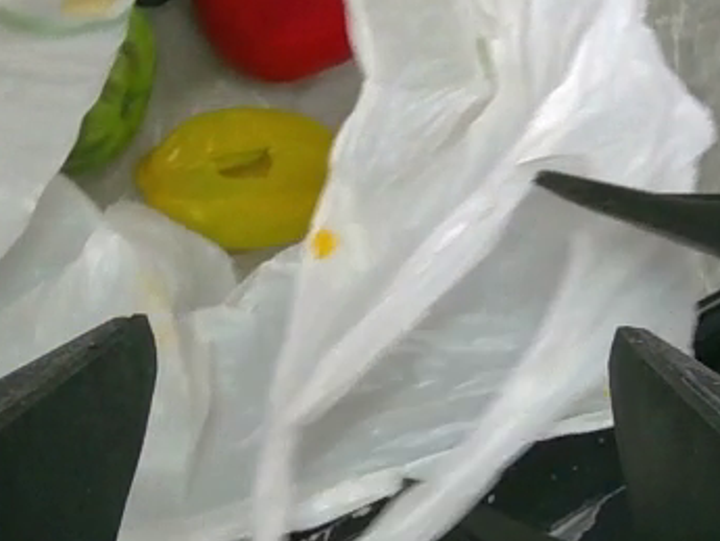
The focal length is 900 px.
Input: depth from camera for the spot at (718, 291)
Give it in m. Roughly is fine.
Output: Close to 0.54 metres.
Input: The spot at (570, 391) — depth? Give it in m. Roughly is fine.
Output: 0.24 metres, roughly.
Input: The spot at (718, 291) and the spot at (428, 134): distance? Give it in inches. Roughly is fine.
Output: I'd say 14 inches.
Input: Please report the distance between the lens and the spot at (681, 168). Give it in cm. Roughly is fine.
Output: The depth is 26 centimetres.
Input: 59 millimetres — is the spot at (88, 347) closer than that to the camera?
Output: no
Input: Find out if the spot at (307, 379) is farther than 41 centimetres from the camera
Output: no
